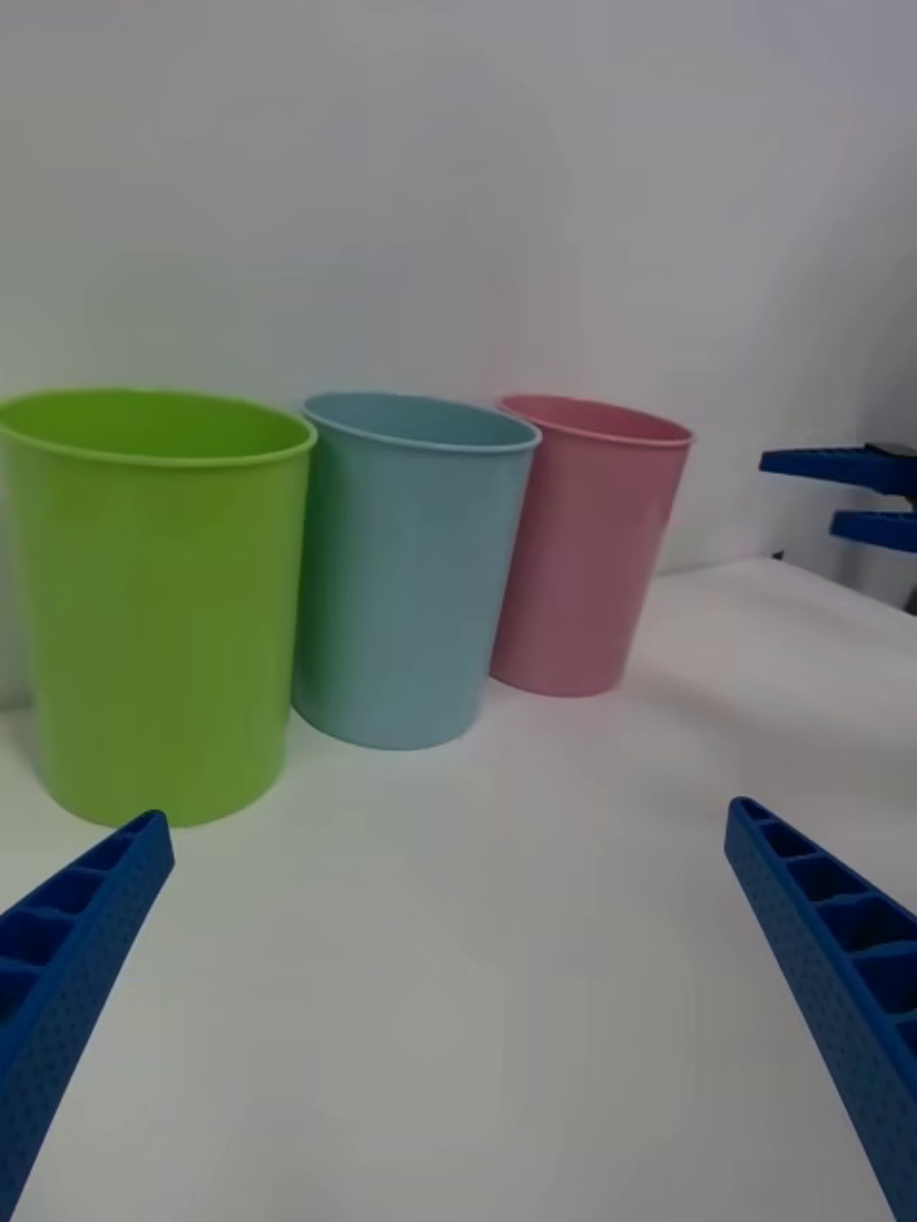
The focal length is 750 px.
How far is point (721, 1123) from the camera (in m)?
0.320
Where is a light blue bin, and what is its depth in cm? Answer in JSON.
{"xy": [409, 537], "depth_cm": 46.4}
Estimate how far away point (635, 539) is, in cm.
58.1
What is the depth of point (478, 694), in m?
0.570
